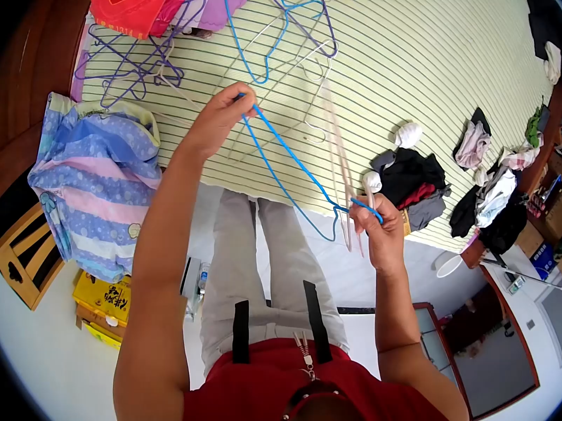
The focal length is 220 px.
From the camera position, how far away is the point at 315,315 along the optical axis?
0.376 meters

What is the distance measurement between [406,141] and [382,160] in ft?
0.346

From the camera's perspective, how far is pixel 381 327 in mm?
331

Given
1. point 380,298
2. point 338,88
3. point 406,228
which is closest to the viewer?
point 380,298

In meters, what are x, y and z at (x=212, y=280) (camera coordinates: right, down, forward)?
(-0.179, 0.183, 0.522)

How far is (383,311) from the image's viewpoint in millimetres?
322

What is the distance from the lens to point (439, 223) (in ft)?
2.728

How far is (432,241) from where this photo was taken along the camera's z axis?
0.907 meters

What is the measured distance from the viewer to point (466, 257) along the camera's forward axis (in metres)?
0.974

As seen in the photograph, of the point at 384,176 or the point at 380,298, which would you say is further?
the point at 384,176

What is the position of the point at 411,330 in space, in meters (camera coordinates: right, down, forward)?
(0.232, 0.225, 0.296)

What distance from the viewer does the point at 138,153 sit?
0.510 meters

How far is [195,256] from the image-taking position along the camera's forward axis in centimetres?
132.4

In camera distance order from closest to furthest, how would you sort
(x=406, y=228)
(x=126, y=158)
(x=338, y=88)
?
1. (x=338, y=88)
2. (x=126, y=158)
3. (x=406, y=228)

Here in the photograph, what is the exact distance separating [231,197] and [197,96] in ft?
1.341

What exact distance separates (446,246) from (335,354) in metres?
1.080

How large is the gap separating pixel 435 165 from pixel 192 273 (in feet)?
4.496

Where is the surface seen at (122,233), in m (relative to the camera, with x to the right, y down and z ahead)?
(-0.550, 0.087, 0.594)

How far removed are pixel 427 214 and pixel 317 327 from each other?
0.647 m

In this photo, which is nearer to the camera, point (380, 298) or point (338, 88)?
point (380, 298)

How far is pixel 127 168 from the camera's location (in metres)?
0.580

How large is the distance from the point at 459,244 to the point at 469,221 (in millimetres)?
282
